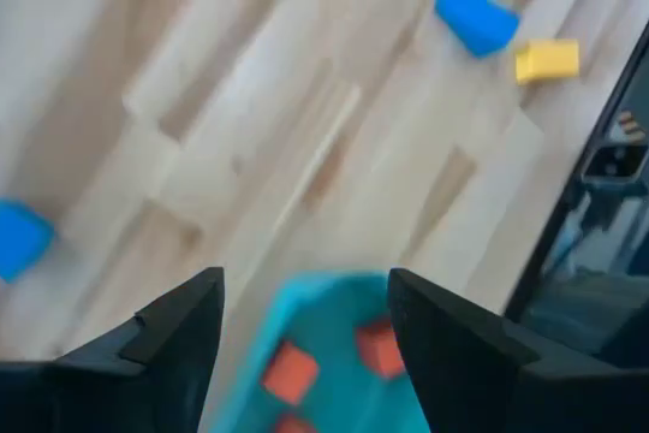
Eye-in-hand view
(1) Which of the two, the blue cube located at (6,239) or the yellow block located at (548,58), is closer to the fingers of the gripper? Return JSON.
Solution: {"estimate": "blue cube"}
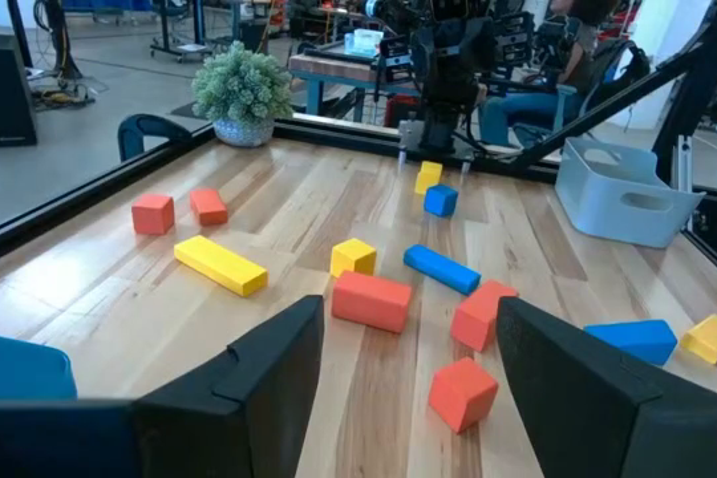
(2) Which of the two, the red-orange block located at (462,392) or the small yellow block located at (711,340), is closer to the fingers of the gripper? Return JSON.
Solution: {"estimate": "red-orange block"}
